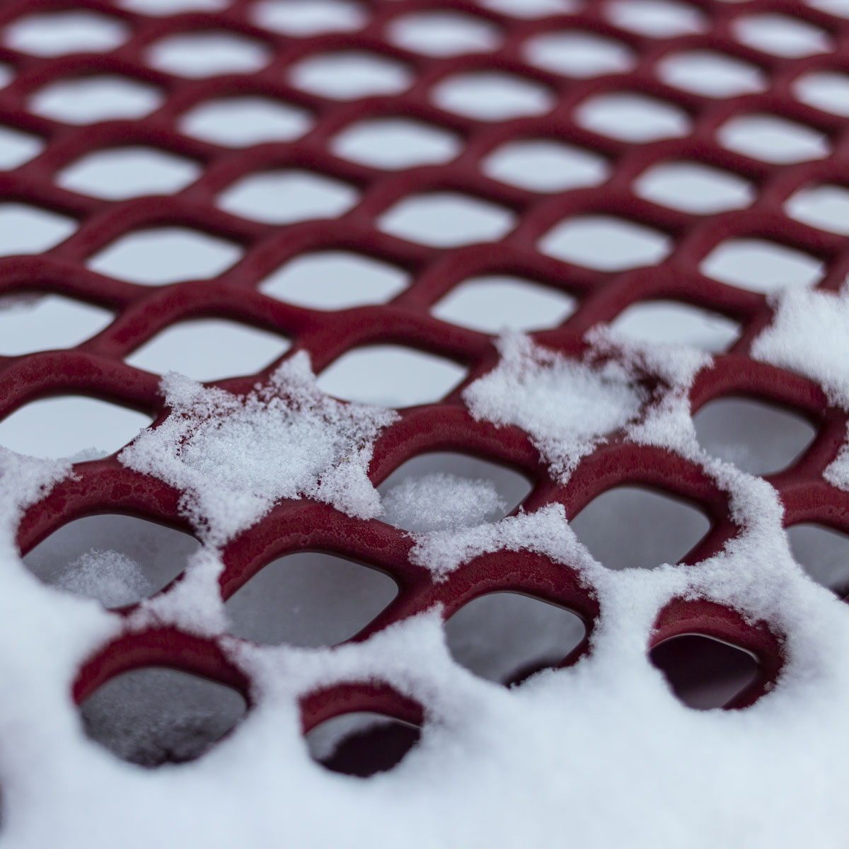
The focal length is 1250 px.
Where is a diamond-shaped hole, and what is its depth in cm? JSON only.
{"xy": [112, 557], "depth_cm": 20.7}
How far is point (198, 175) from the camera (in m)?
0.274
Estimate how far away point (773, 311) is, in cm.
24.5
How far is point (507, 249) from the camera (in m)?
0.256
